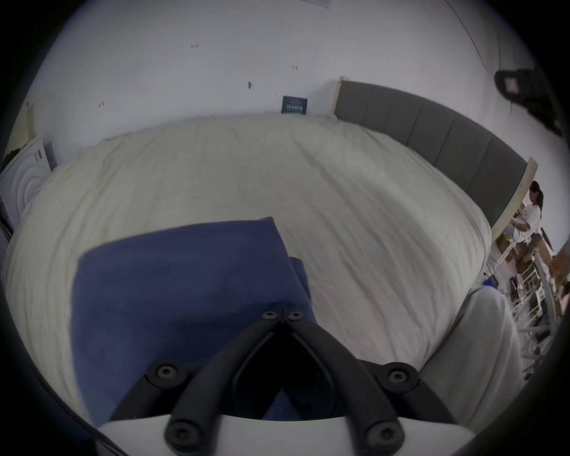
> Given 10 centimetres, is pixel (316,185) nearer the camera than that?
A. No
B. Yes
A
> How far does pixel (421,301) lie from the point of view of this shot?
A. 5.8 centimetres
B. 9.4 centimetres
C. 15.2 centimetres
C
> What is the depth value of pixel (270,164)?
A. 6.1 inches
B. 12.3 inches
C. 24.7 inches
B
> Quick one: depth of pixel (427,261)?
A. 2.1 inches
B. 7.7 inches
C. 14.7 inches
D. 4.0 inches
B
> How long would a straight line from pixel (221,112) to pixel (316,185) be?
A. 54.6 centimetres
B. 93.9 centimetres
B
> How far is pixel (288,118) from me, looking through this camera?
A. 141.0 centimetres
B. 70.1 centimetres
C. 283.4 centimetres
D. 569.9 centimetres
B
